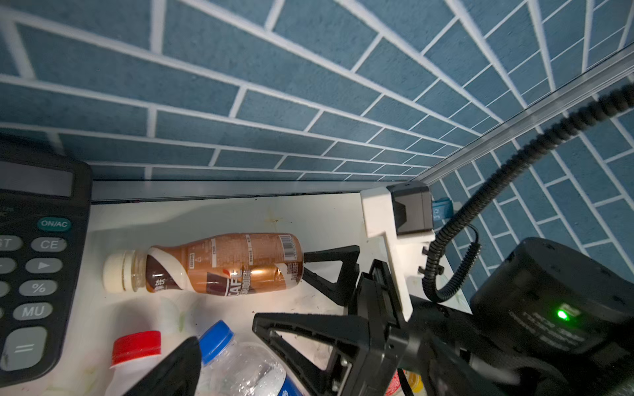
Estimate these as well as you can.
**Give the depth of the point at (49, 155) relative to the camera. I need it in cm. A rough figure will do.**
17

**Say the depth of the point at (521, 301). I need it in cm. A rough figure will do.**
14

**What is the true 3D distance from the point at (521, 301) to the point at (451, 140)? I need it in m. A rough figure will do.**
0.43

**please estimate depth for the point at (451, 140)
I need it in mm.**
474

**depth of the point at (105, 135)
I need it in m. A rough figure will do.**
0.19

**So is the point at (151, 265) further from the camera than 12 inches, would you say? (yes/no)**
no

